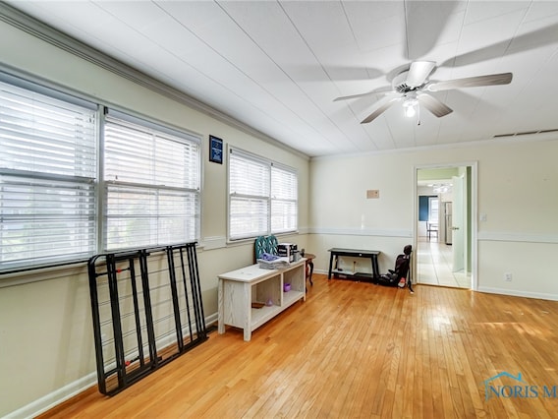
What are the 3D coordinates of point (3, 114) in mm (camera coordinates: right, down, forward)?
(-1661, -570, 1543)

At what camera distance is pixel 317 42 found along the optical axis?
185 cm

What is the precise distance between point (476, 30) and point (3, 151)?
120 inches

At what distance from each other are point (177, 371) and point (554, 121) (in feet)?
17.2

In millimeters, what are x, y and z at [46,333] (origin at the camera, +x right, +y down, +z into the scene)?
(-1535, 821, 1695)

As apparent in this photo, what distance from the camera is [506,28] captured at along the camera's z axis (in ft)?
5.57

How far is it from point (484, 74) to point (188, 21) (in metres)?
2.43

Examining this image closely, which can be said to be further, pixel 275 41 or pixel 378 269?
pixel 378 269

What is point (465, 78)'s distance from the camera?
2108 mm

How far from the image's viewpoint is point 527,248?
4159 millimetres

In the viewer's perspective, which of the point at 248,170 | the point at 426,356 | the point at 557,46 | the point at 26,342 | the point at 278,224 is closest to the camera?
the point at 26,342

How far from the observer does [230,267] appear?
335 cm

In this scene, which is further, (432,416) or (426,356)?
(426,356)

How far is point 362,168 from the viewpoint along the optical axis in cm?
529

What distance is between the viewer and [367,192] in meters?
5.25

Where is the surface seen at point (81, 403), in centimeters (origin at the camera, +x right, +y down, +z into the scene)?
(-135, 132, 175)

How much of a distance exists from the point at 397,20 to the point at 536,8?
2.52ft

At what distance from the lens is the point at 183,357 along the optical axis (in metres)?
2.35

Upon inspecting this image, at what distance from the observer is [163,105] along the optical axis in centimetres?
251

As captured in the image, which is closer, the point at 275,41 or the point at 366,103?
the point at 275,41

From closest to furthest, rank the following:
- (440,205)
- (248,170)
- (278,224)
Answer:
(248,170) < (278,224) < (440,205)

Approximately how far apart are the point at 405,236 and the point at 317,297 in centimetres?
212

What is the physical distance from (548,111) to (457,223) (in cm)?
341
